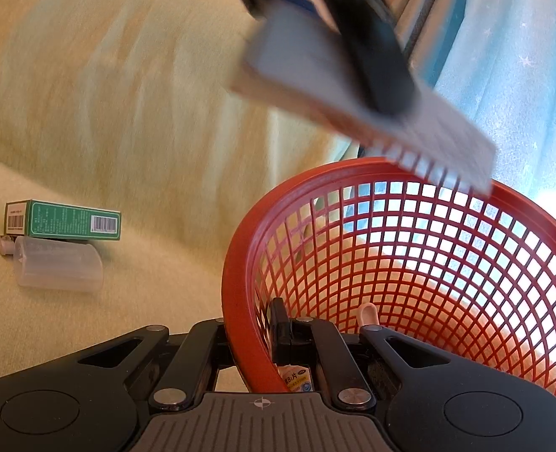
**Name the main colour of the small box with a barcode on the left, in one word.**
Green

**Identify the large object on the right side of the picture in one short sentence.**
It is a basket with a grid of holes in its sides.

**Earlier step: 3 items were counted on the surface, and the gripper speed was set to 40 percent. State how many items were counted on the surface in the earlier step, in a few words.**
3 items

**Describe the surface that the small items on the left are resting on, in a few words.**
A beige, fabric-like surface.

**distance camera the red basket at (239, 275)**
10.8 cm

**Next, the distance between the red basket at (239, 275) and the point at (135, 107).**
43.1 cm

